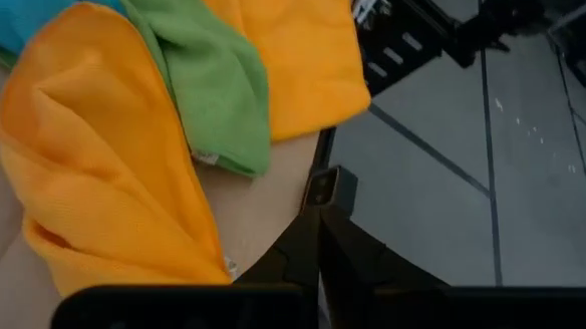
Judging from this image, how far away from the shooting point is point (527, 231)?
2297 millimetres

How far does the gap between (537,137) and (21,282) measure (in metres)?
3.670

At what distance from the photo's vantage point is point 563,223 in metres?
2.654

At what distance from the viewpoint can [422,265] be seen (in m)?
1.626

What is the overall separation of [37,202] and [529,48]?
4.684 metres

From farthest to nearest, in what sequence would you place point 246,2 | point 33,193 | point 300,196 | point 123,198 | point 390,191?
point 390,191 → point 246,2 → point 300,196 → point 123,198 → point 33,193

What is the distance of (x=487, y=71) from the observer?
2.865m

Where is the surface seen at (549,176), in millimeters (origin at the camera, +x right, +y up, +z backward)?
(2230, -101, -2806)

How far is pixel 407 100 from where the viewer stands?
2.054 meters

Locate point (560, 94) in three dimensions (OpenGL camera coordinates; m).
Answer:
(3.075, 0.801, -3.716)

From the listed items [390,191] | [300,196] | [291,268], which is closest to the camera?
[291,268]

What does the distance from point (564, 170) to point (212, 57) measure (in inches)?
150.43

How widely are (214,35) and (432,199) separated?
71.61 inches

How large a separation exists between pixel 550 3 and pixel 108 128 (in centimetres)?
65.7

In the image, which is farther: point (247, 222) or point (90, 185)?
point (247, 222)

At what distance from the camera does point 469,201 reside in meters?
2.039

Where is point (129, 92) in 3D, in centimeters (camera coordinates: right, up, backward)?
(-12.7, 5.6, -25.1)

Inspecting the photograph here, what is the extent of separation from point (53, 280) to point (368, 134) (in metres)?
1.650

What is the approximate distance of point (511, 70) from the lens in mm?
3167

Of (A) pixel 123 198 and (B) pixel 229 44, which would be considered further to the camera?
(B) pixel 229 44

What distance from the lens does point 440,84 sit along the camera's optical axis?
2.345 meters

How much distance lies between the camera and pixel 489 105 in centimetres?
265.9

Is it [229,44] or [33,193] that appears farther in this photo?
[229,44]
